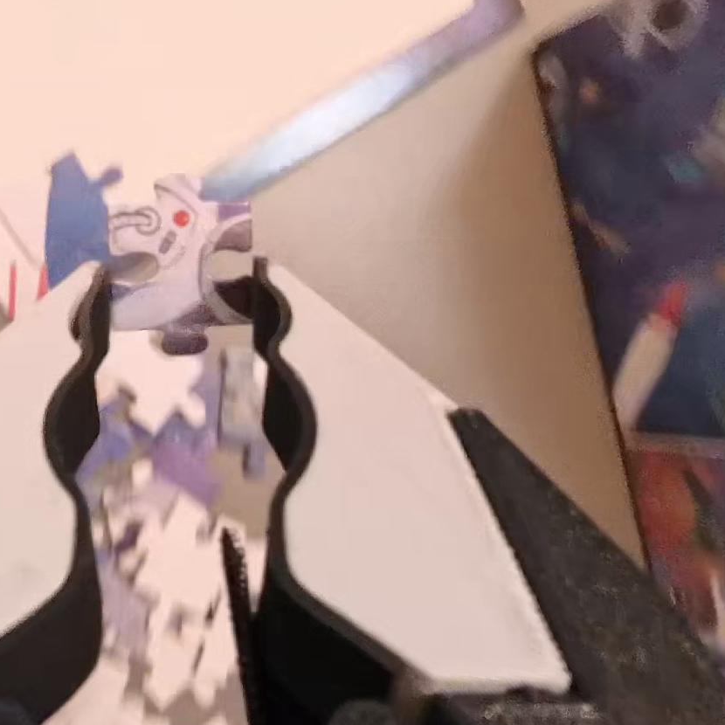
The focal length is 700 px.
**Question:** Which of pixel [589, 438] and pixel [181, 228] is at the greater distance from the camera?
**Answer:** pixel [589, 438]

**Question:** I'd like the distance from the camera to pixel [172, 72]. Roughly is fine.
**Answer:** 22 cm

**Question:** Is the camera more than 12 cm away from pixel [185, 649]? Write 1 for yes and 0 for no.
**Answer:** 1

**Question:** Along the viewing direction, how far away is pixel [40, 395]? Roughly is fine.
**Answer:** 9 cm

